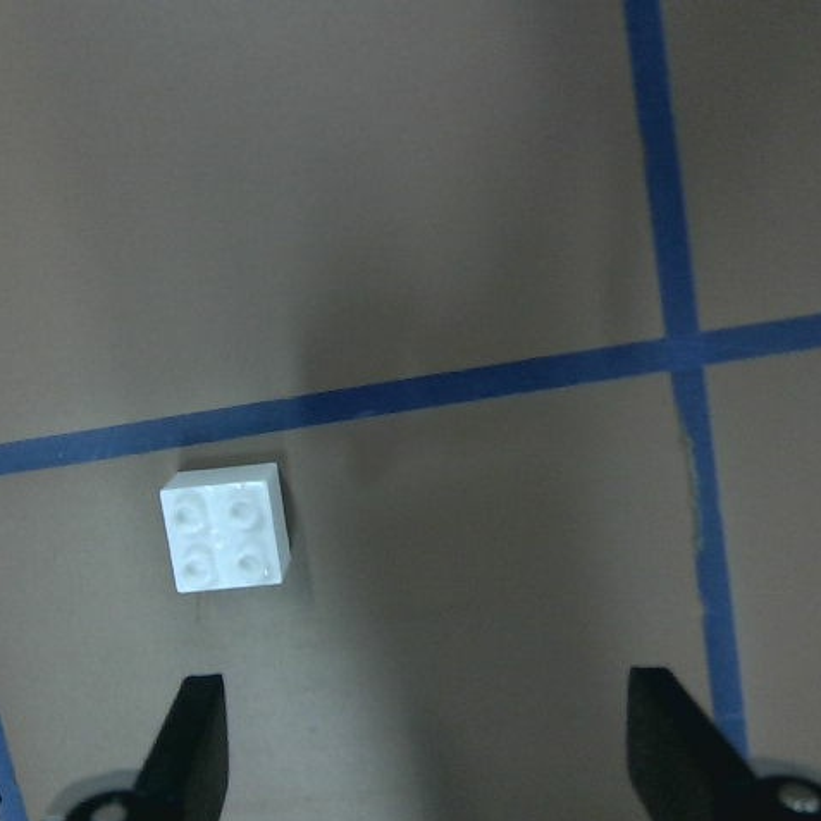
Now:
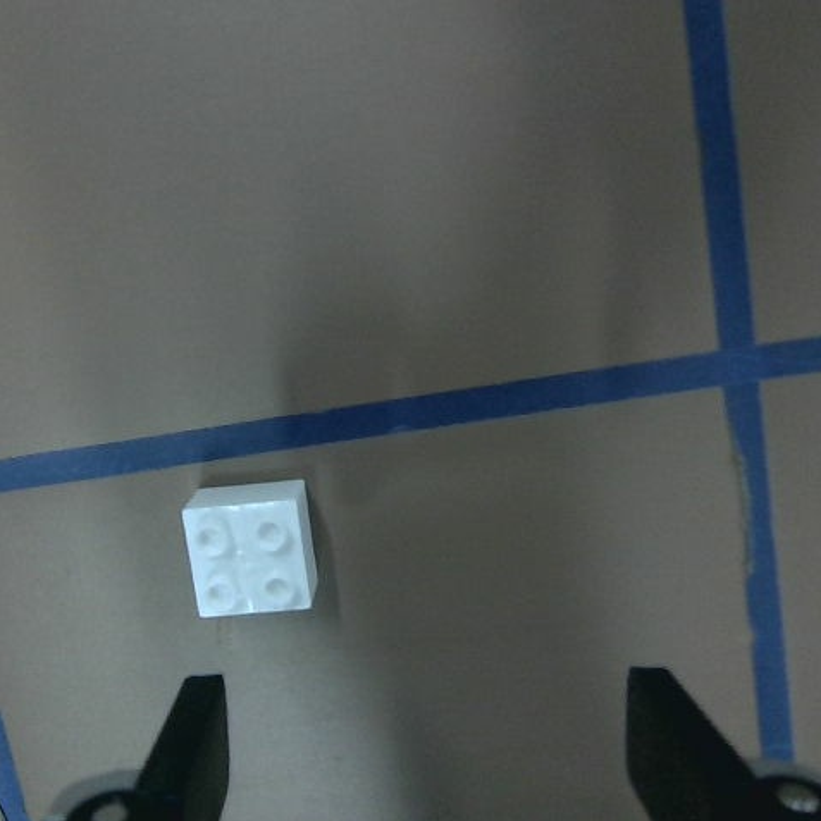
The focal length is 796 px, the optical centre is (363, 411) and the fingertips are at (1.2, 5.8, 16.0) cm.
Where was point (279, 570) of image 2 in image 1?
[251, 546]
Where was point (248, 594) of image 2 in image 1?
[222, 570]
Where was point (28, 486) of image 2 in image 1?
[18, 470]
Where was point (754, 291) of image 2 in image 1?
[697, 280]
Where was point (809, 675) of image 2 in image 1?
[758, 648]
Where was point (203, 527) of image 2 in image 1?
[180, 507]
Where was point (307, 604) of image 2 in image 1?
[278, 580]
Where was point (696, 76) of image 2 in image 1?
[638, 79]
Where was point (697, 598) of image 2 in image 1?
[652, 573]
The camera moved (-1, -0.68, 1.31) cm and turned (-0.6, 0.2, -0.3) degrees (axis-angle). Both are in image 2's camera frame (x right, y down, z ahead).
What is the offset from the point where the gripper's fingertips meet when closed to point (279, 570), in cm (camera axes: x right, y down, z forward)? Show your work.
Same point in image 1: (251, 546)
Lens distortion: small
With the camera's turn undone = (251, 546) rotated by (0.6, -0.2, 0.3) degrees = (248, 537)
Disparity in y = 537 - 570 = -33 px
Pixels from centre = 537 - 411 = 126 px
Depth = (focal length * move down - pixels from centre * move ahead) / disparity = (796 * (-0.68) - 126 * 1.31) / (-33) = (-541.28 - 165.06) / (-33) = -706.34 / (-33) = 21.4 cm
Right of the camera = (x - centre x) * depth / focal length = (279 - 363) * 21.4 / 796 = -2.3 cm
Down from the camera = (y - centre y) * depth / focal length = (570 - 411) * 21.4 / 796 = 4.3 cm
Offset = (right, down, depth) - fingertips = (-2.3, 4.3, 21.4) - (1.2, 5.8, 16.0) = (-3.5, -1.5, 5.4) cm
Is that point where the fingertips would close? no
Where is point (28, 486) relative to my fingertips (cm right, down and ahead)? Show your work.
Same point in image 1: (18, 470)
Lens distortion: small
With the camera's turn undone = (18, 470) rotated by (0.6, -0.2, 0.3) degrees = (15, 460)
Disparity in y = 460 - 486 = -26 px
Pixels from centre = 460 - 411 = 49 px
Depth = (focal length * move down - pixels from centre * move ahead) / disparity = (796 * (-0.68) - 49 * 1.31) / (-26) = (-541.28 - 64.19) / (-26) = -605.47 / (-26) = 23.3 cm
Right of the camera = (x - centre x) * depth / focal length = (28 - 363) * 23.3 / 796 = -9.8 cm
Down from the camera = (y - centre y) * depth / focal length = (486 - 411) * 23.3 / 796 = 2.2 cm
Offset = (right, down, depth) - fingertips = (-9.8, 2.2, 23.3) - (1.2, 5.8, 16.0) = (-11.0, -3.6, 7.3) cm
Is that point where the fingertips would close? no
